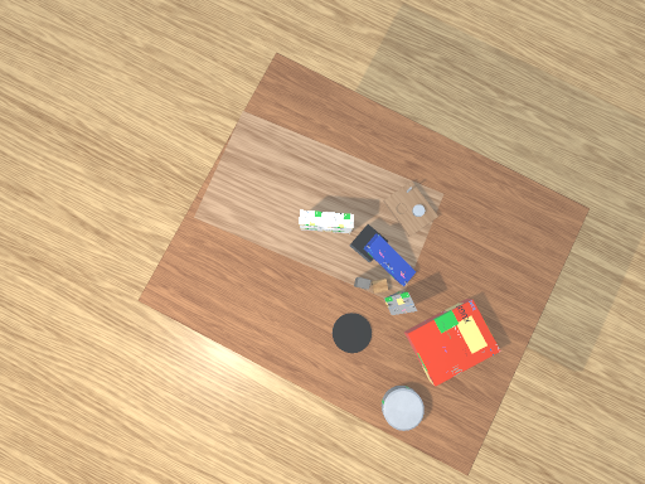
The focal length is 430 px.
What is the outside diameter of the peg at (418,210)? 26 mm
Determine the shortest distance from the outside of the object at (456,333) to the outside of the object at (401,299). 41 mm
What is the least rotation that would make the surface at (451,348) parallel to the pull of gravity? 90°
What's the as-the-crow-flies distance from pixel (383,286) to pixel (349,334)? 127 mm
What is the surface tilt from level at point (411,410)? 0°
